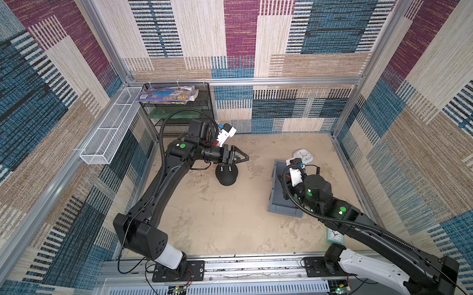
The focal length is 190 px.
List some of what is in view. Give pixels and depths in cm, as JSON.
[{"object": "green board on shelf", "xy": [163, 112], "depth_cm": 100.0}]
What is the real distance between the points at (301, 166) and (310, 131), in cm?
76.5
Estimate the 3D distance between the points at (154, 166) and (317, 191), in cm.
91.2
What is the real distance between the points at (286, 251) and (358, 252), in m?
0.276
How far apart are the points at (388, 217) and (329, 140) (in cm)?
53.8
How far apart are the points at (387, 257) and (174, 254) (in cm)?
60.2
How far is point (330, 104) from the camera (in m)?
1.104
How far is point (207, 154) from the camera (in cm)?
61.1
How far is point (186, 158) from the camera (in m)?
0.506
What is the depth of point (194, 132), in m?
0.576
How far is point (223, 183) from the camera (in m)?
1.005
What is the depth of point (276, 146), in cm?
117.6
